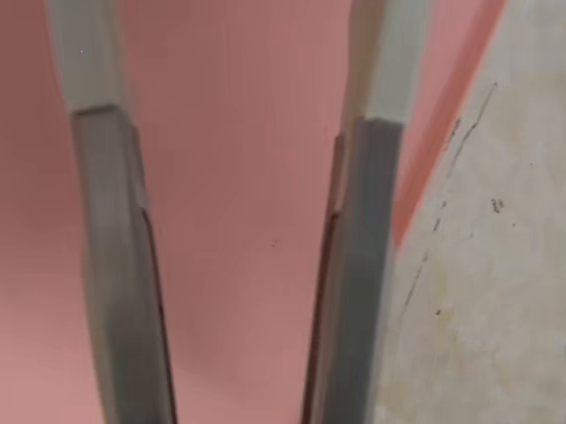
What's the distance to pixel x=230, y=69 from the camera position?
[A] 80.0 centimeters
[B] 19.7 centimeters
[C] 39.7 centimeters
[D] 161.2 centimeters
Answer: B
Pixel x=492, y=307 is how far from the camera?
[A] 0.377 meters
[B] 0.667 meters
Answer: A
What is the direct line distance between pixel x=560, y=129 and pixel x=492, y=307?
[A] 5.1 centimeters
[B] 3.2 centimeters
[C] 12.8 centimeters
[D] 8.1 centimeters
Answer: C
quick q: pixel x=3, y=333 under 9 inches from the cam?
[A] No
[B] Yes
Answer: B
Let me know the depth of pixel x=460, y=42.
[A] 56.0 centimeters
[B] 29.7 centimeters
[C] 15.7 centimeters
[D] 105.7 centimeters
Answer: B
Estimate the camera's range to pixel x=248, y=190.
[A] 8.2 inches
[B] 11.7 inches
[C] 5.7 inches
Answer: A
